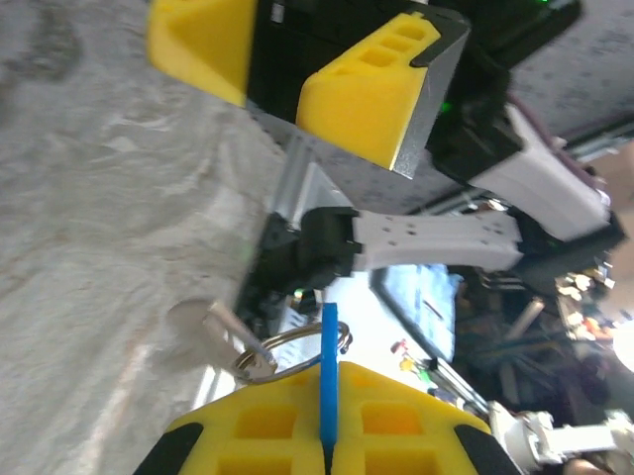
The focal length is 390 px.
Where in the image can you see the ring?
(282, 341)

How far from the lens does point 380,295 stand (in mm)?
771

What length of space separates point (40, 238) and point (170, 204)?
0.475 ft

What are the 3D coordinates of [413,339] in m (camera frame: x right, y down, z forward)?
(0.193, 0.214, 0.817)

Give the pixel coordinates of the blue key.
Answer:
(328, 336)

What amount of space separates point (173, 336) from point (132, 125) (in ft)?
0.817

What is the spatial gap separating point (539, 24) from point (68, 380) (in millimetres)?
418

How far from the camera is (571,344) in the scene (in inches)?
110.85

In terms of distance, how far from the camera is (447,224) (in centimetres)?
46.3

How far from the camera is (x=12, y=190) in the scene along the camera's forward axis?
330mm

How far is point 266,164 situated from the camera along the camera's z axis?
2.070ft

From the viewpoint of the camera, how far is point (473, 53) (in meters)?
0.229

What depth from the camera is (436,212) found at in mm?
792

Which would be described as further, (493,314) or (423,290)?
(493,314)

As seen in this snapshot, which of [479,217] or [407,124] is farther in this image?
[479,217]

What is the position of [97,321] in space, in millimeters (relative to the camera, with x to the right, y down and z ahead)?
(-202, 75, 347)

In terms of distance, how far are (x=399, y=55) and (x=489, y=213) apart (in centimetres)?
39.5

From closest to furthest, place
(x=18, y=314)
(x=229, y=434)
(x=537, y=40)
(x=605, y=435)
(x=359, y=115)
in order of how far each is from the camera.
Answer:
(x=229, y=434) < (x=359, y=115) < (x=537, y=40) < (x=18, y=314) < (x=605, y=435)

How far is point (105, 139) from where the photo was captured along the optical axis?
41.7 centimetres
